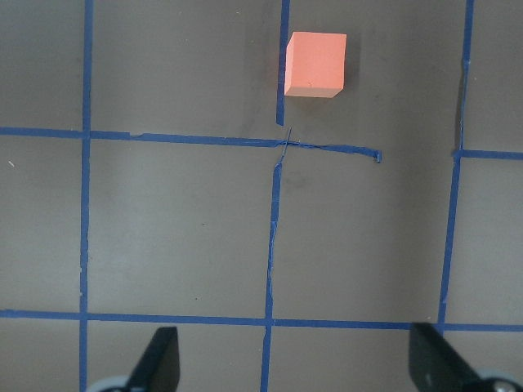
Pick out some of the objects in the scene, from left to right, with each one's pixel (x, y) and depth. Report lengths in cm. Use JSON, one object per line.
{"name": "blue tape", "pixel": [4, 314], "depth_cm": 49.7}
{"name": "blue tape", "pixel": [6, 131], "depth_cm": 47.5}
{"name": "blue tape", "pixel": [82, 363], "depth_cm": 50.8}
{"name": "blue tape", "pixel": [278, 322], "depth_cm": 51.3}
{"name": "blue tape", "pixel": [284, 20], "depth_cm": 47.8}
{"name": "orange cube", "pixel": [315, 61], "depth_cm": 42.5}
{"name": "blue tape", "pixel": [346, 149], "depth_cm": 49.5}
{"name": "blue tape", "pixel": [448, 327], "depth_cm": 52.3}
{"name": "blue tape", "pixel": [464, 153], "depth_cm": 50.1}
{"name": "blue tape", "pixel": [466, 59], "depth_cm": 49.0}

